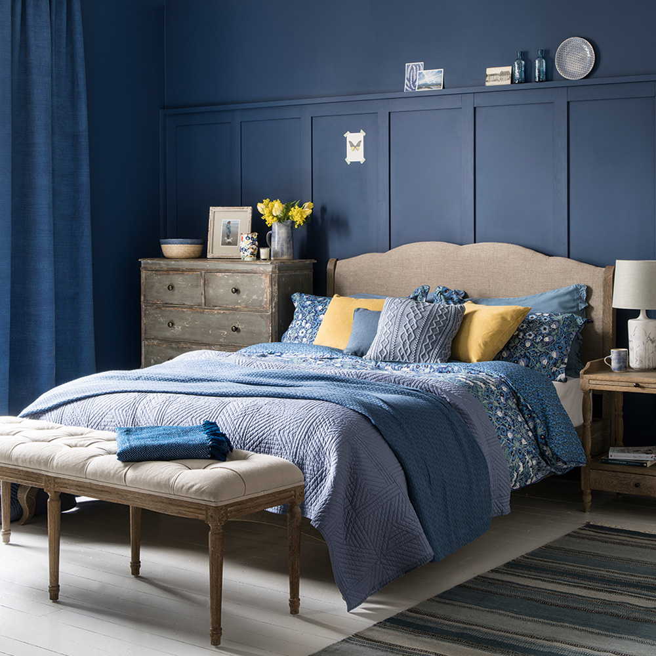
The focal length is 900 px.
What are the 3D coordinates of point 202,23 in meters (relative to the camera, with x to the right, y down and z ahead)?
(-0.82, -1.99, 5.89)

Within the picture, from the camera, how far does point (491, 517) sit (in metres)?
3.35

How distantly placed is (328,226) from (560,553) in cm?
266

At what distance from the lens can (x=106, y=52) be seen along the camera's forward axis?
5.62m

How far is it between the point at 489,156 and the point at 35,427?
2.82 m

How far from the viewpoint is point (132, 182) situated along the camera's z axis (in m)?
5.86

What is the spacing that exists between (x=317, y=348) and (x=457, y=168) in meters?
1.34

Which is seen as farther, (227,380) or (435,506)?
(227,380)

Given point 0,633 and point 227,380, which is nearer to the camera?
point 0,633

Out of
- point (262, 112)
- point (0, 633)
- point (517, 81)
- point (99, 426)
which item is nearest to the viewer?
point (0, 633)

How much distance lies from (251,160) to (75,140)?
1.08m

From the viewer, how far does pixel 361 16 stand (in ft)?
17.3

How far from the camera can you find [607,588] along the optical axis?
120 inches

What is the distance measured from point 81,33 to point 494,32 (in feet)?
7.92

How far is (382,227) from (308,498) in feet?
8.63

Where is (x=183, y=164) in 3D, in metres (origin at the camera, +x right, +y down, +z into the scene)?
(-0.96, -1.09, 6.01)

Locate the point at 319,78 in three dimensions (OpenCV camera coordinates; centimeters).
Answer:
(-5, -151, 546)

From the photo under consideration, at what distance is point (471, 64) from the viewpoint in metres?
4.94

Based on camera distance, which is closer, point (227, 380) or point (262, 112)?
point (227, 380)

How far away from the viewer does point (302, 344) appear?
460 cm

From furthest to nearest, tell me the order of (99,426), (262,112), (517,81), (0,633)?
(262,112) > (517,81) > (99,426) > (0,633)

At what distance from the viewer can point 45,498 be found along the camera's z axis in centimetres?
389

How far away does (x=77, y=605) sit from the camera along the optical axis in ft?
9.54
